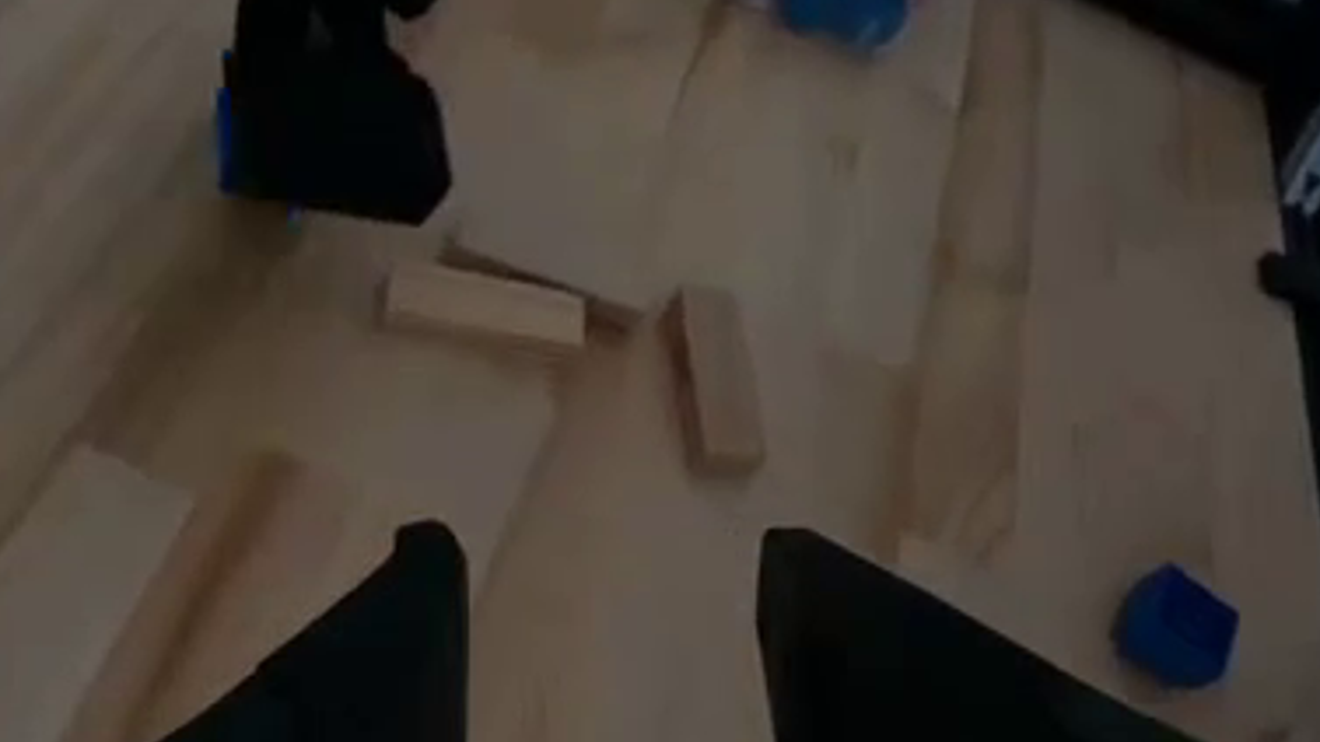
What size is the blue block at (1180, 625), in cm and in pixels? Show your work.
Physical span ≈ 3.9 cm
Edges: (1153, 672), (1204, 584)
Span in the image = √((1204 - 1153)² + (672 - 584)²) = 102 px
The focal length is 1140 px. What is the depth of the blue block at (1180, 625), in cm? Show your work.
Depth = focal length · physical span / span in the image = 1140 · 3.9 / 102 = 43.6 cm
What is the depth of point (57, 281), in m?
0.381
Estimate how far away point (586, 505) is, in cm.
39.4
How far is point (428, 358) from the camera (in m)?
0.407
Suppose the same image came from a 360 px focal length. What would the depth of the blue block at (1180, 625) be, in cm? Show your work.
Depth = focal length · physical span / span in the image = 360 · 3.9 / 102 = 13.8 cm
